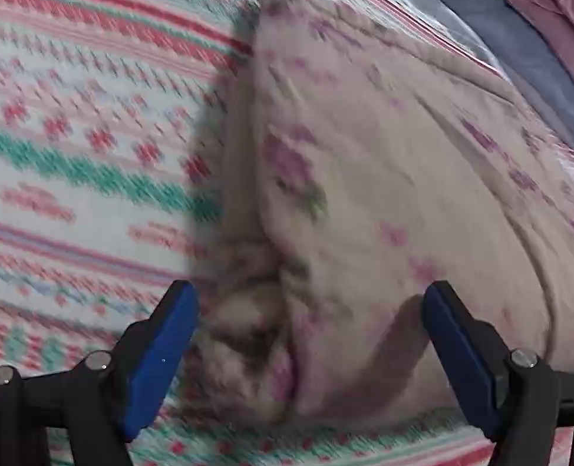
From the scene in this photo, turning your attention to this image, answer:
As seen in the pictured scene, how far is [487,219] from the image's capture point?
155 millimetres

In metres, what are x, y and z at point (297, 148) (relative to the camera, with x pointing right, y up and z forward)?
(0.004, 0.033, 0.139)

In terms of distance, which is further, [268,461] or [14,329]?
[268,461]

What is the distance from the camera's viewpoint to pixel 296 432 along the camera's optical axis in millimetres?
146

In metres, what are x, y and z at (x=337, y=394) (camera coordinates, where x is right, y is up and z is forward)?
(0.016, -0.054, 0.112)

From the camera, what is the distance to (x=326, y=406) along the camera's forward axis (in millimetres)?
112

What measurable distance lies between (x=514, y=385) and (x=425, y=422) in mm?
141

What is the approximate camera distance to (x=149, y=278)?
5.74 inches

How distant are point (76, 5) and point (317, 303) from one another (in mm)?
231

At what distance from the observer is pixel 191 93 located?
0.640 ft

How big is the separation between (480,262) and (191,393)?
0.131 meters

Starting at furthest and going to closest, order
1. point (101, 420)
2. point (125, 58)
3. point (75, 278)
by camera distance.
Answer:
point (125, 58) > point (75, 278) > point (101, 420)

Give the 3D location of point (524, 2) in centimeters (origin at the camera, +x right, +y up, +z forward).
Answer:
(45.3, 43.1, 47.6)

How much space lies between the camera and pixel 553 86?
0.590m

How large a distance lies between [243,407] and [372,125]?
5.15 inches

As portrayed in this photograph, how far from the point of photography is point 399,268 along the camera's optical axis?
0.128 meters

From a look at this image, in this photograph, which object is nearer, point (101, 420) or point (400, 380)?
point (101, 420)

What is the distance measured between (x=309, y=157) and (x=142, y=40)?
0.473ft

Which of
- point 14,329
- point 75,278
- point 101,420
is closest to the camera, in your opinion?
point 101,420

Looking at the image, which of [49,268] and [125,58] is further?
[125,58]

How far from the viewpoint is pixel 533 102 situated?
0.629 m

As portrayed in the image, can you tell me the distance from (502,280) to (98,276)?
171 mm

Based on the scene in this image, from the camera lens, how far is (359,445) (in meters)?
0.157
